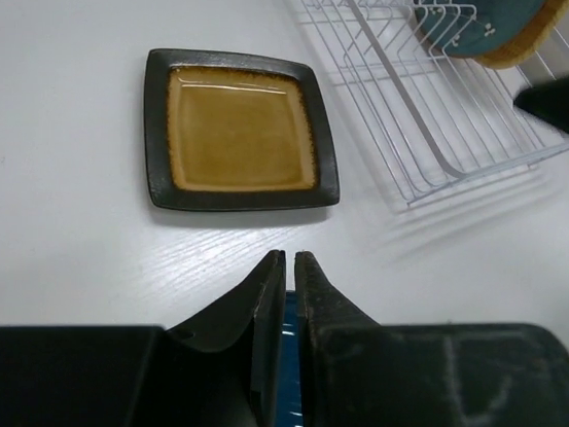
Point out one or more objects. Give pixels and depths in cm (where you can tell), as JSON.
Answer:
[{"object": "rack", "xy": [425, 115]}, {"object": "mustard plate", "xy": [240, 128], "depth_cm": 44.6}]

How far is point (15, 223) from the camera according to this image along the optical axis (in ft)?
1.152

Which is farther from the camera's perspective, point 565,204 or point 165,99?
point 565,204

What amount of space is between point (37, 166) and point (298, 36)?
1.168 ft

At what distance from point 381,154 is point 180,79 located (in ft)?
0.820

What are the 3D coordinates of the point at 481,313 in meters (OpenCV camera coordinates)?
(0.221, 0.112, 0.439)

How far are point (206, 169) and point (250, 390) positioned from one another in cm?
35.2

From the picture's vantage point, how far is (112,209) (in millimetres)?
379

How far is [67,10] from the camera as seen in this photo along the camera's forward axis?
17.95 inches

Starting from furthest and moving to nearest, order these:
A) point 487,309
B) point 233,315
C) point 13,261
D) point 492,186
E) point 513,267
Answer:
point 492,186
point 513,267
point 487,309
point 13,261
point 233,315

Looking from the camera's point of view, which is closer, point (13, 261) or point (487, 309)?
point (13, 261)

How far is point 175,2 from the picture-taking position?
506mm

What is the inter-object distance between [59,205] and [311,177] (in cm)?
24.3

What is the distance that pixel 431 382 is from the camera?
0.030 metres

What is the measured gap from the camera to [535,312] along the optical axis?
45.9 cm

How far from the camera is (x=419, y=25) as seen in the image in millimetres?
592

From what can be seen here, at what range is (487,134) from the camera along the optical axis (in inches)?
22.39

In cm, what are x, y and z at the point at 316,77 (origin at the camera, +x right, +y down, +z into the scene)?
(3.9, -16.4, 48.5)
